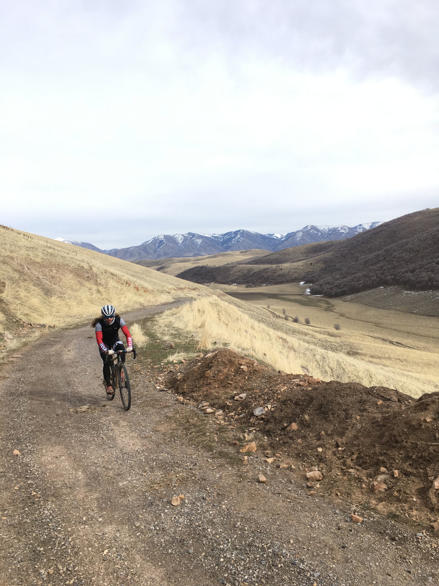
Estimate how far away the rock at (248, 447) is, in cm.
570.9
